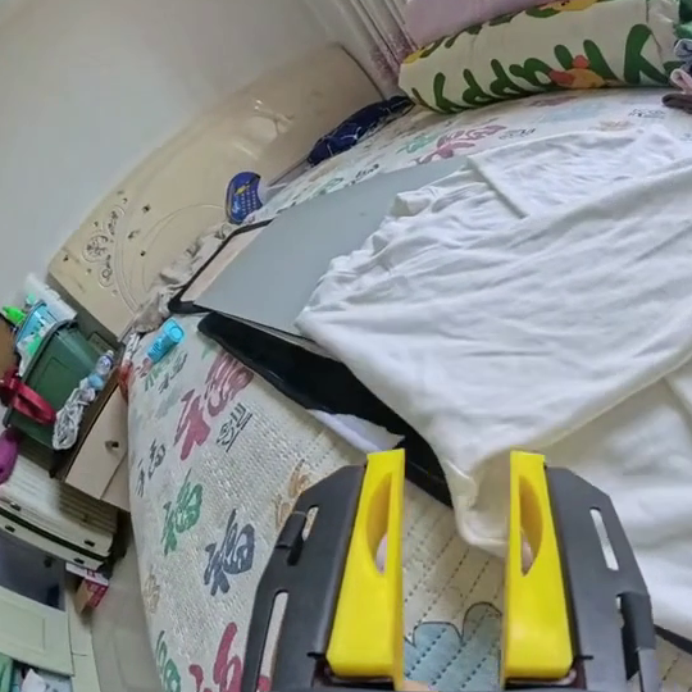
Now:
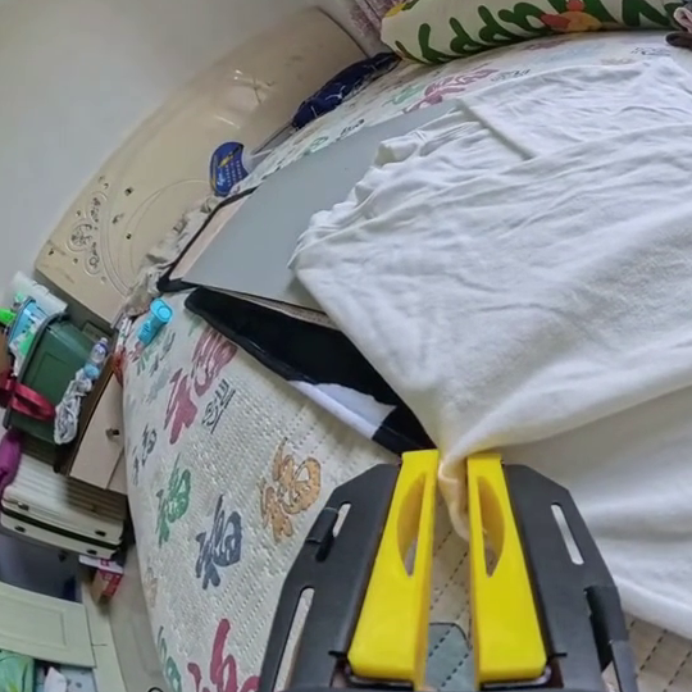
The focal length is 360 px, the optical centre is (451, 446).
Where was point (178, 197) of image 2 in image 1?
[194, 221]
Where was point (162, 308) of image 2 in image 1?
[174, 328]
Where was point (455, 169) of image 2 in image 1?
[464, 228]
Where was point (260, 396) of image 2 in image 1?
[277, 421]
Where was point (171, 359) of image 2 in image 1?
[182, 379]
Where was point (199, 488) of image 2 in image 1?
[211, 502]
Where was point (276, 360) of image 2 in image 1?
[294, 390]
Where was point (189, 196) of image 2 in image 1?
[204, 221]
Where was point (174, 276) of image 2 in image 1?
[186, 298]
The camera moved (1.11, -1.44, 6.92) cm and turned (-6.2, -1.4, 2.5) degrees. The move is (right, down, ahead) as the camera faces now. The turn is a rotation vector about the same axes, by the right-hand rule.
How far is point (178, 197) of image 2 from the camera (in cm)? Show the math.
Same point in image 1: (194, 221)
Lens distortion: too large to triangulate
Depth by eye ≈ 205.9 cm
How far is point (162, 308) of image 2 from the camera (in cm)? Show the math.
Same point in image 1: (174, 328)
Lens distortion: too large to triangulate
Depth by eye ≈ 132.5 cm
